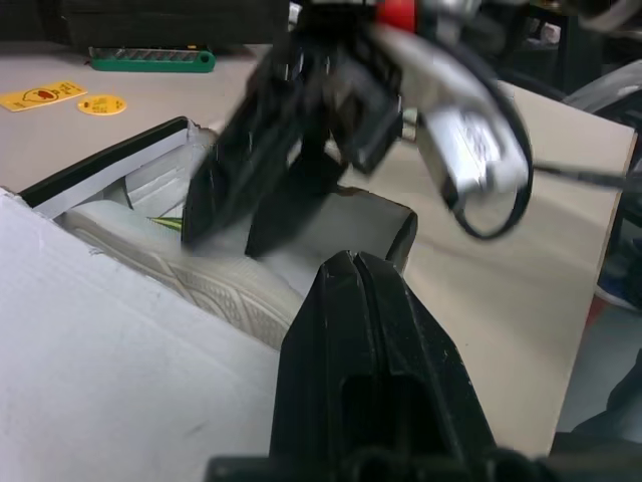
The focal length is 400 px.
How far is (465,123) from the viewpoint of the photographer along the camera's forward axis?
5.17 inches

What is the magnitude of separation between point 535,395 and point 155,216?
0.891 feet

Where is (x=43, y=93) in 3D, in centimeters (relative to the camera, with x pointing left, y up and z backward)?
(27.3, 14.9, -38.9)

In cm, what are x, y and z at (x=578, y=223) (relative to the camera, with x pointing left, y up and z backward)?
(-24.5, 1.9, -37.0)

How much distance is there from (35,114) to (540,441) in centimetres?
46.2

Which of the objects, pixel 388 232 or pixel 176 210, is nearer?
pixel 388 232

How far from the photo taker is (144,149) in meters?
0.255

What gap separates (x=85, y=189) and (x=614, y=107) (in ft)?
3.547

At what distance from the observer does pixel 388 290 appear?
75mm

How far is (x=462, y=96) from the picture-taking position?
131mm

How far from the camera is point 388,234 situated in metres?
0.209

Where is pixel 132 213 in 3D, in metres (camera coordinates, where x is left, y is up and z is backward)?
(0.092, 0.015, -0.196)

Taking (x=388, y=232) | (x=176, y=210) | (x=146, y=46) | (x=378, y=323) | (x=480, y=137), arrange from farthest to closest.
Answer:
(x=146, y=46) > (x=176, y=210) > (x=388, y=232) > (x=480, y=137) > (x=378, y=323)

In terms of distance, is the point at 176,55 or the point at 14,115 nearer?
the point at 14,115

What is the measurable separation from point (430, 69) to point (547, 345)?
205 mm

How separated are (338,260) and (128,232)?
0.426 feet

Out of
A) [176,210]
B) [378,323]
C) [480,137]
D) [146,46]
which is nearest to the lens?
[378,323]

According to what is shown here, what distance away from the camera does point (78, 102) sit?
388 mm

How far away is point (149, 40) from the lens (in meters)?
0.458

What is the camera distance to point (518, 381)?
23.2 cm

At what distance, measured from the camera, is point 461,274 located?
29.0cm

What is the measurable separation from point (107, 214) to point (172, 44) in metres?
0.368

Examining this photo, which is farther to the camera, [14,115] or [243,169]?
[14,115]
